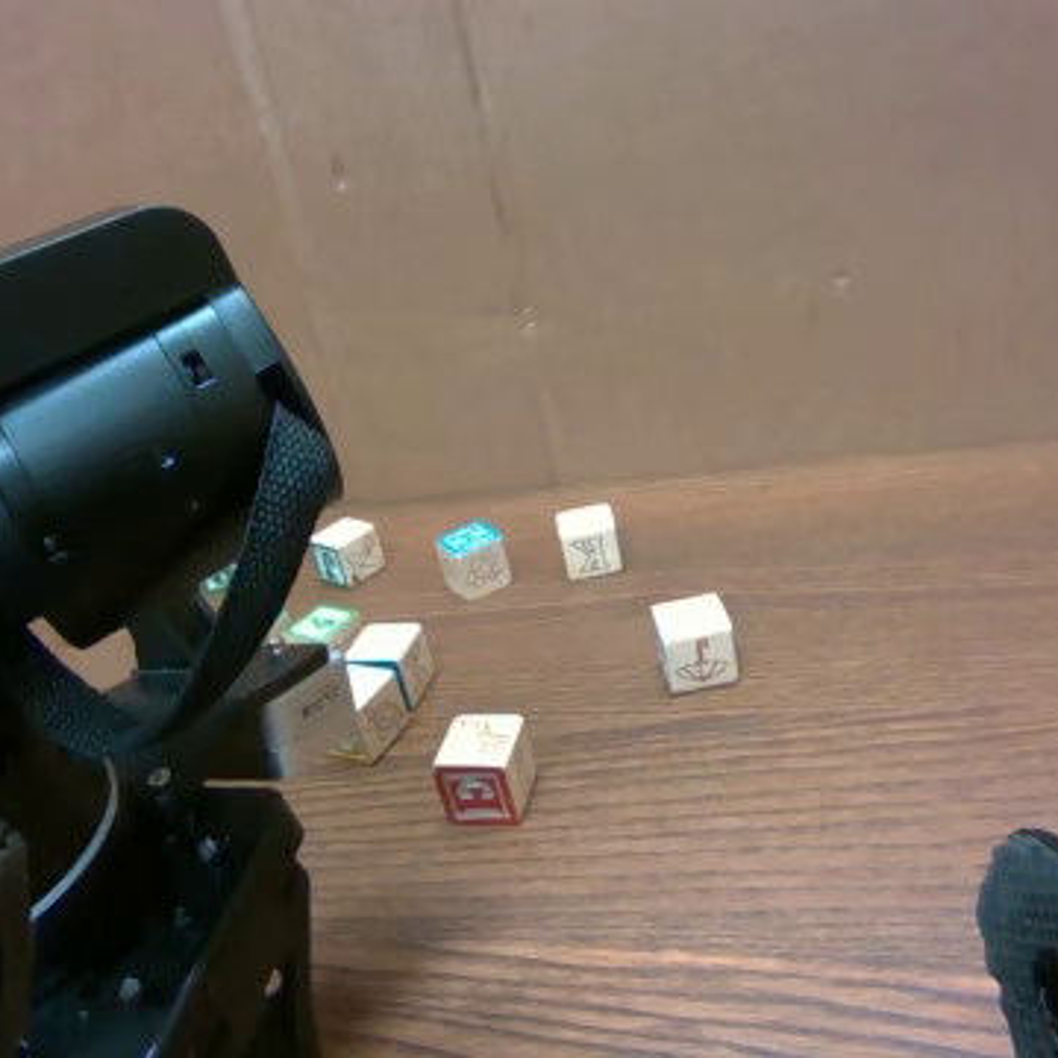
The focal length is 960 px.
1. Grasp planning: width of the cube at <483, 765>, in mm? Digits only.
38
